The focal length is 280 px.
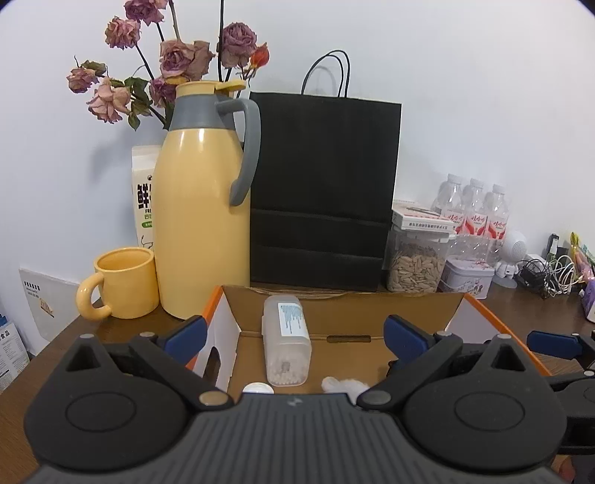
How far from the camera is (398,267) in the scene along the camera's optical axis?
18.10 inches

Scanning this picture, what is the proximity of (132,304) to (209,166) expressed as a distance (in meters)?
0.215

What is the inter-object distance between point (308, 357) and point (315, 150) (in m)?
0.315

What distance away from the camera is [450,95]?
0.463 m

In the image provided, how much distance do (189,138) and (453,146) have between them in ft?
1.695

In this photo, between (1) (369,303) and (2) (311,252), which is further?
(2) (311,252)

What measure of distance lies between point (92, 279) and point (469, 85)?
0.781 metres

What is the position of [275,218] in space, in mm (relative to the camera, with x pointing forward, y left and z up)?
(459, 35, 50)

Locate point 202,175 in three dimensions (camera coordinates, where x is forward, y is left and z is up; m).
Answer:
(0.301, 0.108, 0.085)

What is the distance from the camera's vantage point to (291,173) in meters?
0.439

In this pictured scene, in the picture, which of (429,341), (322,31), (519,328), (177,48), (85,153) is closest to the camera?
(429,341)

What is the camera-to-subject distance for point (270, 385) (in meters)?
0.260

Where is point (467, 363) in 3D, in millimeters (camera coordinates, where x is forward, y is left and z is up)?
(79, -61, -40)

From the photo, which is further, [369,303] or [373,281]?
[373,281]

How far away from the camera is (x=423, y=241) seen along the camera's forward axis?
43.1 centimetres

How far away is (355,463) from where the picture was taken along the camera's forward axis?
0.128ft

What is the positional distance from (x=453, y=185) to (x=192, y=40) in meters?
0.643

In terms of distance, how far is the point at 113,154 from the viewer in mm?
541

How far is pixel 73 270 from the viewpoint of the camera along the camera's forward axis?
0.653 metres

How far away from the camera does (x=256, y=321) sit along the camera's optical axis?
1.082ft

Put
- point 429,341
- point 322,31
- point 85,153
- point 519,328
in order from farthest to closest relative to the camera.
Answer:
point 85,153
point 322,31
point 519,328
point 429,341

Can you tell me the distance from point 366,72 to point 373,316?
18.12 inches

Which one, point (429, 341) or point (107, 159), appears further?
point (107, 159)
